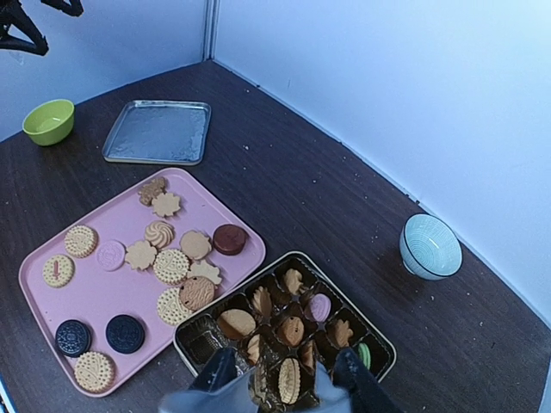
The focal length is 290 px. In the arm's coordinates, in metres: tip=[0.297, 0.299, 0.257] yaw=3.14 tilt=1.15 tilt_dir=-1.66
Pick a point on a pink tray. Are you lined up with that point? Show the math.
Pink tray: pixel (96, 294)
Going straight down, the gripper lands at: (240, 399)
Offset right in the image ≈ -0.189 m
Offset up in the image ≈ 0.099 m
Image right, in the arm's axes = (cos(yaw), sin(yaw)) = (cos(3.14), sin(3.14)) = (-1.000, 0.002)
Image up, in the arm's axes = (-sin(yaw), cos(yaw)) = (-0.002, -1.000)
Move = offset right * image right + offset up * image up = -0.189 * (-1.000, 0.002) + 0.099 * (-0.002, -1.000) = (0.189, -0.099) m
Goal = tip + move = (0.297, 0.299) + (0.189, -0.099) = (0.486, 0.200) m
Distance to move = sqrt(0.189^2 + (-0.099)^2) = 0.213 m
Lined up (within 0.02 m)? 0.213 >= 0.02, so no
